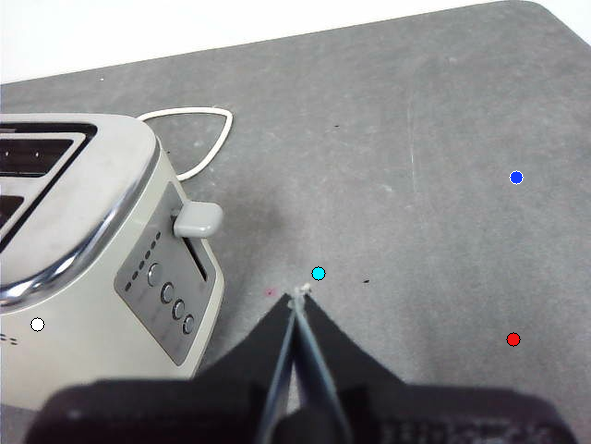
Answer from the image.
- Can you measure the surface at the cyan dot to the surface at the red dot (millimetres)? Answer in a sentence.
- The direct distance between the surface at the cyan dot and the surface at the red dot works out to 169 millimetres.
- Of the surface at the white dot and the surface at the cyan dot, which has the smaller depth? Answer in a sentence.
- For the surface at the white dot versus the surface at the cyan dot, closer to the camera is the surface at the white dot.
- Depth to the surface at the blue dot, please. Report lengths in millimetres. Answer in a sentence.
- In camera coordinates, the surface at the blue dot has a depth of 437 millimetres.
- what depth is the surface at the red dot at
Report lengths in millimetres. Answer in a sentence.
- The surface at the red dot appears at a camera distance of 325 millimetres.
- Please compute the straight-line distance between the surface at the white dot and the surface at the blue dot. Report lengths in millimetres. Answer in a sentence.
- Going straight from the surface at the white dot to the surface at the blue dot covers 433 millimetres.
